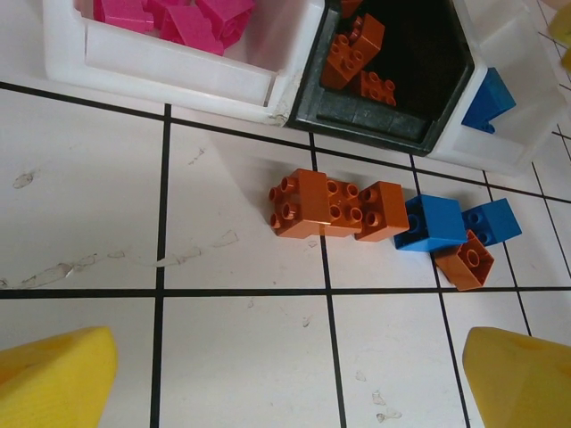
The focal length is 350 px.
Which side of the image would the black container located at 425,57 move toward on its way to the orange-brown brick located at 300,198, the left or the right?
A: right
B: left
B
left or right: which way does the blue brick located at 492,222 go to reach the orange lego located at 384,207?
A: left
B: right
A
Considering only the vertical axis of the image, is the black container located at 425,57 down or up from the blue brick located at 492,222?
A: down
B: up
B
